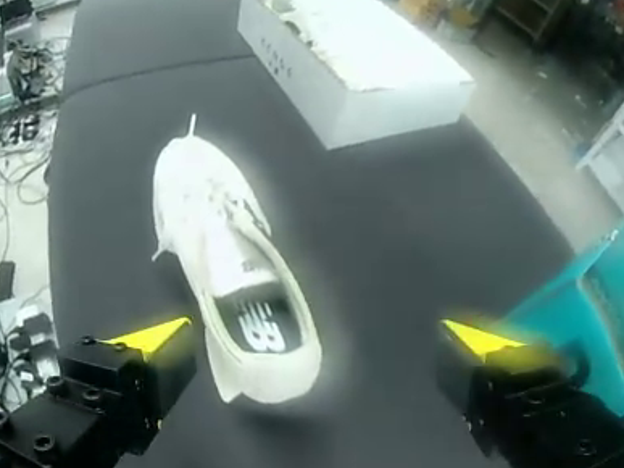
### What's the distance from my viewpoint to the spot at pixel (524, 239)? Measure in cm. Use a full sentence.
The camera sees the spot at pixel (524, 239) at a depth of 45.1cm.

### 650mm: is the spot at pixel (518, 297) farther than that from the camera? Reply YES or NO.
NO

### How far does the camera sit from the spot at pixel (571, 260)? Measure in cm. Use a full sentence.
The distance between the lens and the spot at pixel (571, 260) is 45.3cm.

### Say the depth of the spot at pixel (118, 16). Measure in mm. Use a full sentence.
In camera coordinates, the spot at pixel (118, 16) has a depth of 563mm.

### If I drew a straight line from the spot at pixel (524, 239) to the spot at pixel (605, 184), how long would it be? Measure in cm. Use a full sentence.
The real-world distance between the spot at pixel (524, 239) and the spot at pixel (605, 184) is approximately 247.7cm.

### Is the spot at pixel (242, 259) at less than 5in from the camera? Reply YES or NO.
NO

